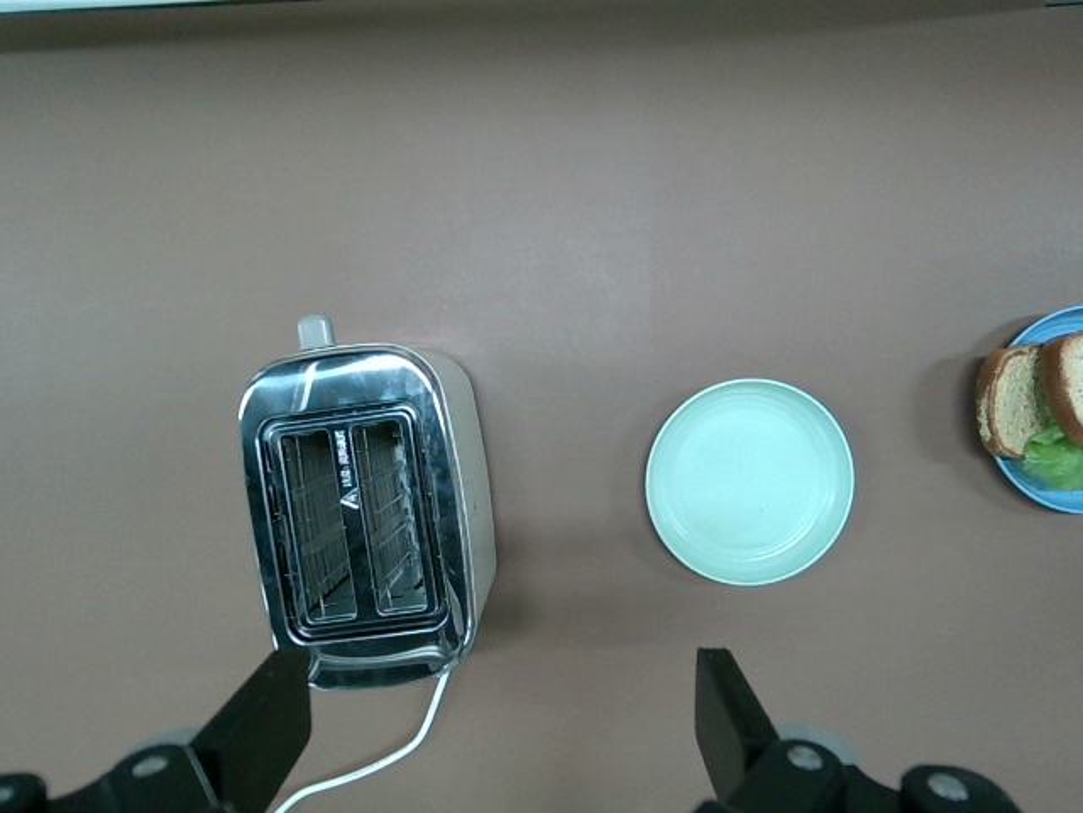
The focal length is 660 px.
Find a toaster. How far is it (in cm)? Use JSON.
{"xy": [366, 475], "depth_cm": 49.3}
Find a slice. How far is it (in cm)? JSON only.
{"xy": [1009, 385], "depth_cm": 58.7}
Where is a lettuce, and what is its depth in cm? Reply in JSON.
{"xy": [1051, 456], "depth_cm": 59.3}
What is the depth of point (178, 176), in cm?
63.8
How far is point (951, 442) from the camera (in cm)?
64.0
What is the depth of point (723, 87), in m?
0.623
